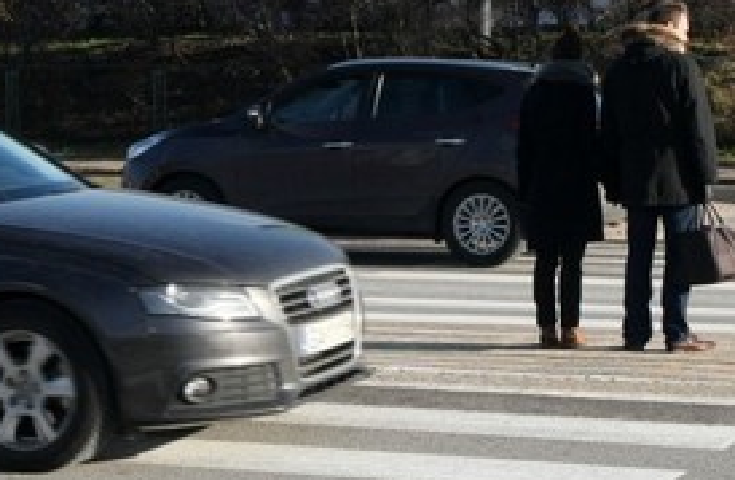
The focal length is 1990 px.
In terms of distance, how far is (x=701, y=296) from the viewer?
47.1 feet

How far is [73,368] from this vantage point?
797 centimetres

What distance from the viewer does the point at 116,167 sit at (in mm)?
30693

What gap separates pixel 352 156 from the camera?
16.6m

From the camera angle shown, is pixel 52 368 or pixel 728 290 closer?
pixel 52 368

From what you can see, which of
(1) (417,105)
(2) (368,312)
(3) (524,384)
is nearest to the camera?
(3) (524,384)

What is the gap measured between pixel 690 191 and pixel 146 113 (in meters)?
24.5

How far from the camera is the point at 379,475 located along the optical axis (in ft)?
26.5

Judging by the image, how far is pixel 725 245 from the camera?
1067cm

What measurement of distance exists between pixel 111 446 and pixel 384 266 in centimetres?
814

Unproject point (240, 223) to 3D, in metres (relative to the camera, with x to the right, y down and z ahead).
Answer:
(-0.56, -0.07, 8.73)

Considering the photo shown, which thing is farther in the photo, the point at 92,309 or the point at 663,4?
the point at 663,4

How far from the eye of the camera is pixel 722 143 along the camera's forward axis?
3141 centimetres

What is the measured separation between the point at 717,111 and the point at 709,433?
22926 mm

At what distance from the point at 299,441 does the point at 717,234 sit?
303 cm

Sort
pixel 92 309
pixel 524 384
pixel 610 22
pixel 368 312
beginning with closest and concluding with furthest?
1. pixel 92 309
2. pixel 524 384
3. pixel 368 312
4. pixel 610 22

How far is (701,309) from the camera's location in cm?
1352

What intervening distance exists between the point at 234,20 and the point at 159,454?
85.9 feet

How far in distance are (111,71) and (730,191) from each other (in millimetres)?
12927

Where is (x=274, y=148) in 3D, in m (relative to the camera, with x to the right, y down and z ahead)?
(-0.78, -0.77, 16.83)

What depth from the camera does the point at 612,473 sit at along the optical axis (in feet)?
26.6

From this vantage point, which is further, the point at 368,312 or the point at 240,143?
the point at 240,143

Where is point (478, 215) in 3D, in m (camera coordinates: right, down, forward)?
(0.92, -0.20, 16.52)
